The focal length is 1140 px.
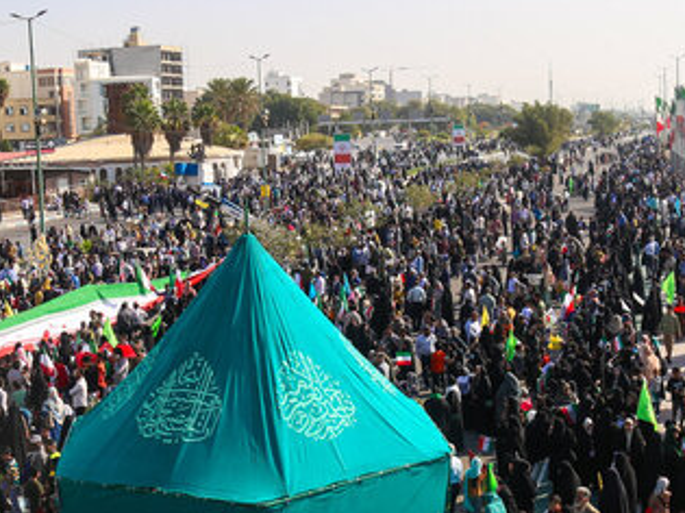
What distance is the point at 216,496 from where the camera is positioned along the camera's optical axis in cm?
1052

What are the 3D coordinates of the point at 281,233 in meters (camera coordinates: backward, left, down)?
(-32.94, 1.75, -0.65)

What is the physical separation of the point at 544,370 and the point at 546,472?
8.56 ft

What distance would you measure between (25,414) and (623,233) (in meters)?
17.5

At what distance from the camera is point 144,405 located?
11839 mm

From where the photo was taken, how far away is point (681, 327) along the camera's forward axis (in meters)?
22.7

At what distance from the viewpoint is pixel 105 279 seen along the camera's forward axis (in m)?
27.6

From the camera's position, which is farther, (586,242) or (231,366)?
(586,242)

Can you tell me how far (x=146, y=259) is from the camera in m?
31.2

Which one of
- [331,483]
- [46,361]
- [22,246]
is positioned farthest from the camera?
[22,246]

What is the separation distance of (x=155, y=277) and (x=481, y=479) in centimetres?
1747

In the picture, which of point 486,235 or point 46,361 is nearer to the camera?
point 46,361

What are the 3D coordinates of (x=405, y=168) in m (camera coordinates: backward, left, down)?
(-63.49, -3.51, -4.88)

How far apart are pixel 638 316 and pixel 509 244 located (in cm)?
1276

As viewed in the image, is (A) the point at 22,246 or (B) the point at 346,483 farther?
(A) the point at 22,246

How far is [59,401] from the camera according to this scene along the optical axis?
17.3 metres

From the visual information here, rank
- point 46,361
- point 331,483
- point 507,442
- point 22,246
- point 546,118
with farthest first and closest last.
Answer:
1. point 546,118
2. point 22,246
3. point 46,361
4. point 507,442
5. point 331,483

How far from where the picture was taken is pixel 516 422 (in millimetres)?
14644

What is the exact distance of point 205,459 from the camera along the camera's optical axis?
10995 millimetres

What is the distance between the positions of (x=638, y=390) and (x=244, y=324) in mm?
6157

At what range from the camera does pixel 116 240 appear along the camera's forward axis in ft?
111

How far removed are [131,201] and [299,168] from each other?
58.4 feet

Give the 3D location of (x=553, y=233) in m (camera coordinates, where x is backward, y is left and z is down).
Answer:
(-30.11, -5.58, -0.60)
